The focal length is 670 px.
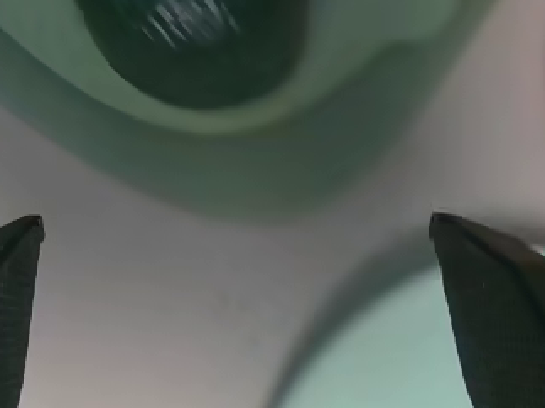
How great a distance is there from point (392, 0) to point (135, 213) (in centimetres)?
11.0

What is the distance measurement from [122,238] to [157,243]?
1.1cm

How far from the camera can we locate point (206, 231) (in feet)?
0.688

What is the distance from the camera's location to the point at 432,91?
23.4 centimetres

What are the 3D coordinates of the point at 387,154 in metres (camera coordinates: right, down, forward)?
(0.038, -0.017, 0.230)

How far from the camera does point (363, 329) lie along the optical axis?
23.2cm

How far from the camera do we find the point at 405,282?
0.779 feet

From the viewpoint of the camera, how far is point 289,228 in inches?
8.65

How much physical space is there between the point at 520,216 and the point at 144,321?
0.463 feet

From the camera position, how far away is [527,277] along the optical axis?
101mm

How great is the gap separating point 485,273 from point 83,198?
0.125 m

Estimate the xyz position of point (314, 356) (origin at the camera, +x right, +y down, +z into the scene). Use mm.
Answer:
(14, 51, 228)

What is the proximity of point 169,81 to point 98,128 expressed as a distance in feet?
0.103

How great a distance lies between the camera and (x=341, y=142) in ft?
0.733

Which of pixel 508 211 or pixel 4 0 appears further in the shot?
pixel 508 211

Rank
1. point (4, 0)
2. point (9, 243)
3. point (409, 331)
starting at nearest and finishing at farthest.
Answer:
point (9, 243), point (4, 0), point (409, 331)

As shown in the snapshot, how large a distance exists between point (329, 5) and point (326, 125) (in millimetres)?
38

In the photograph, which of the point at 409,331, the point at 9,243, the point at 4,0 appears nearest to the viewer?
the point at 9,243

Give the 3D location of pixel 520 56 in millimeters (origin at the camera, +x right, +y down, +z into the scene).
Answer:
(87, -53, 248)

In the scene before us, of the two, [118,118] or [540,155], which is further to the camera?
[540,155]

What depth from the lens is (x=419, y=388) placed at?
241mm

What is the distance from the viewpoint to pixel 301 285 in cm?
22.4
